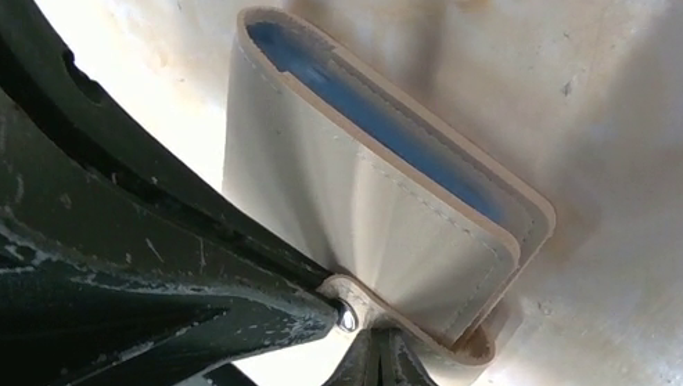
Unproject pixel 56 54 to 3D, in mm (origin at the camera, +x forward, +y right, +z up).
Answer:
(93, -41, 20)

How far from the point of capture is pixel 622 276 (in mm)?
108

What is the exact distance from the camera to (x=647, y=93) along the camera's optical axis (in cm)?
9.0

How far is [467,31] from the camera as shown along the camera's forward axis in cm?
10.7

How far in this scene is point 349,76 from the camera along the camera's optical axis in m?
0.13

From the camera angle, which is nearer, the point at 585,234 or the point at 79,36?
the point at 585,234

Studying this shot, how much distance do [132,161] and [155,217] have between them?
1.0cm

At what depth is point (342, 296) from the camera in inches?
5.61

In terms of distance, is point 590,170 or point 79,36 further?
point 79,36

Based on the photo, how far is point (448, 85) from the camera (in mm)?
115

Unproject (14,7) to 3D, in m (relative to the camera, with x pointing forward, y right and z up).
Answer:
(0.085, -0.042, 0.024)

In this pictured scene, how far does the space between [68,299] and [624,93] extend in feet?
0.32

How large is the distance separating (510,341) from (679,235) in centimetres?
5.3

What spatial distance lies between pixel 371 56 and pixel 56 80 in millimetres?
59

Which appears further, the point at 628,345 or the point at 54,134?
the point at 628,345

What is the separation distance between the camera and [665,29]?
0.08m

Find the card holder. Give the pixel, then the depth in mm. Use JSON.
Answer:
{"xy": [366, 194], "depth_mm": 122}

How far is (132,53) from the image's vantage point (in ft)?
0.62
